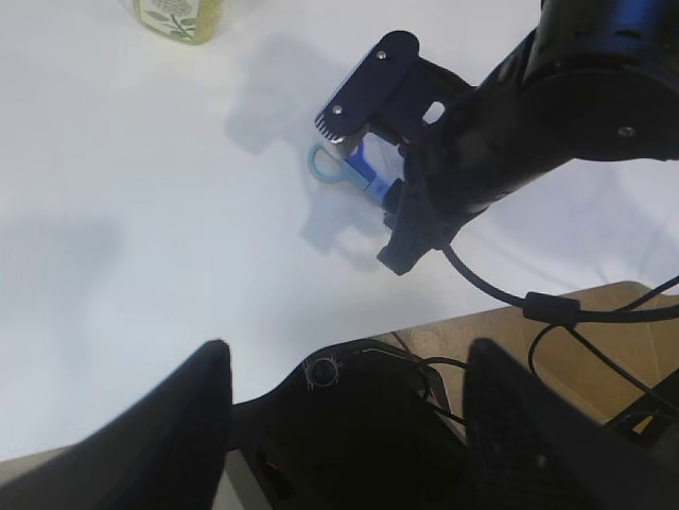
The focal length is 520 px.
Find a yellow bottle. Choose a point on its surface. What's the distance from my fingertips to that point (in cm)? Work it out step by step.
Where the fingertips would meet: pixel (350, 374), depth: about 12.0 cm
Yellow bottle: pixel (189, 21), depth: about 36.6 cm
Ahead = object depth - fingertip depth = 36.6 - 12.0 = 24.6 cm
Right of the fingertips: about -10.8 cm
Down from the fingertips: about -18.1 cm
Straight-line distance = sqrt(ahead^2 + right^2 + down^2) = sqrt(24.6^2 + (-10.8)^2 + (-18.1)^2) = 32.4 cm
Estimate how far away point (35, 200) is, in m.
0.350
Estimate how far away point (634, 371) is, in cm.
133.4
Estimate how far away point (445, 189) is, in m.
0.276
